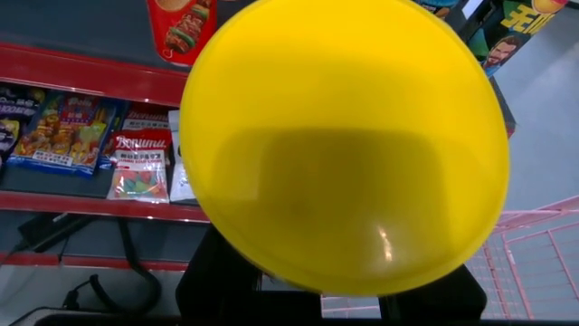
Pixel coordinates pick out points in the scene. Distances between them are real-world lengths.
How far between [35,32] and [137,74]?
0.11 metres

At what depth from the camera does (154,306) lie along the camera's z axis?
0.99 m

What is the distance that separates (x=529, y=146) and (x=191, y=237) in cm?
217.9

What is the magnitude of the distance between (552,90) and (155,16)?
2.79m

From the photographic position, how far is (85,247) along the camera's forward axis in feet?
3.10

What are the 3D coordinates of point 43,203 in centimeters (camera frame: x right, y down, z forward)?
(-53.0, 7.8, 63.0)

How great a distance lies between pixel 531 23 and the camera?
0.30 metres

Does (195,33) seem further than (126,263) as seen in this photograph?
No

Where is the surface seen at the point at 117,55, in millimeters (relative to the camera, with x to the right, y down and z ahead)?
(-189, -120, 318)

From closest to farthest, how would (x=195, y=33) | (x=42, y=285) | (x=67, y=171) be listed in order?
(x=195, y=33) → (x=67, y=171) → (x=42, y=285)

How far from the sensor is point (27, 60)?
302 millimetres

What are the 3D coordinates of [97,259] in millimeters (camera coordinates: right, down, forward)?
(-619, 294, 940)

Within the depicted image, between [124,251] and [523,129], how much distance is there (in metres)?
2.42

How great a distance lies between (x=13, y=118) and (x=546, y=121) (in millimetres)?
2759

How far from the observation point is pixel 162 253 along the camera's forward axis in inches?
39.00

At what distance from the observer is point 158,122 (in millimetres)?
726

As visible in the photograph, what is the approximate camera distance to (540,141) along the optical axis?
2010mm

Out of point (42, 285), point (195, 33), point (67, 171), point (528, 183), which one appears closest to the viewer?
point (195, 33)

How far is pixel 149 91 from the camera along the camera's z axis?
0.33 m

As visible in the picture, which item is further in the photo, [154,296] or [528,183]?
[528,183]

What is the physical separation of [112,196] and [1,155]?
24.2cm

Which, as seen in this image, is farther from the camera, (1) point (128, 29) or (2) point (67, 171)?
(2) point (67, 171)

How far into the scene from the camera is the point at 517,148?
1.94 m
